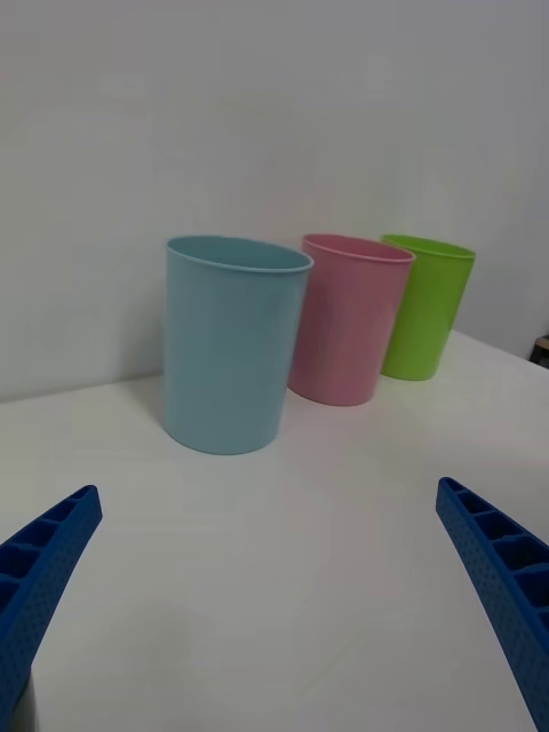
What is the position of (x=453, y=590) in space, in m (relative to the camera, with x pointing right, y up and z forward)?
(0.155, -0.191, 0.382)

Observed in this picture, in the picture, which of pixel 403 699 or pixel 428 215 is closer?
pixel 403 699

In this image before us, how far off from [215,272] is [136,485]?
0.231m

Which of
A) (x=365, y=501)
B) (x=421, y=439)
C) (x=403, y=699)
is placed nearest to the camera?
(x=403, y=699)

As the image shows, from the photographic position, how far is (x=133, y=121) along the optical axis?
20.50 inches

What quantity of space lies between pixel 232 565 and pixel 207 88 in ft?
1.784

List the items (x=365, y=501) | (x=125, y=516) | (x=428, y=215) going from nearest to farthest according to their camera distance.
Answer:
1. (x=125, y=516)
2. (x=365, y=501)
3. (x=428, y=215)

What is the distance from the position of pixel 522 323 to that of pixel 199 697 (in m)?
1.277

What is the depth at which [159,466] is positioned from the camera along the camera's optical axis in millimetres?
494

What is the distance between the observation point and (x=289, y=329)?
1.618 ft

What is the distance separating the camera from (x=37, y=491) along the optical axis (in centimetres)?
43.4

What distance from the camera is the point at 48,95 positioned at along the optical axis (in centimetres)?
46.6

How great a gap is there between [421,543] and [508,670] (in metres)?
0.123

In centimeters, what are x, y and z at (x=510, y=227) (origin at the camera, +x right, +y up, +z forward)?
(55.5, 33.0, 104.1)

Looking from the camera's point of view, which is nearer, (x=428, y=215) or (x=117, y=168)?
(x=117, y=168)

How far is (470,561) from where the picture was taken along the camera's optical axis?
0.391 feet

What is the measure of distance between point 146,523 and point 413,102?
0.754 meters

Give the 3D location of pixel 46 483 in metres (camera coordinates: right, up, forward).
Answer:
(-0.226, -0.115, 0.445)

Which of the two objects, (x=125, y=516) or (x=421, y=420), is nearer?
(x=125, y=516)

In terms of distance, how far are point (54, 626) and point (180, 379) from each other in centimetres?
25.4

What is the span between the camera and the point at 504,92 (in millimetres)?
855

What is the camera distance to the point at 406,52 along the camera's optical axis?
0.693 metres

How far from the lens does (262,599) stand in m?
0.356
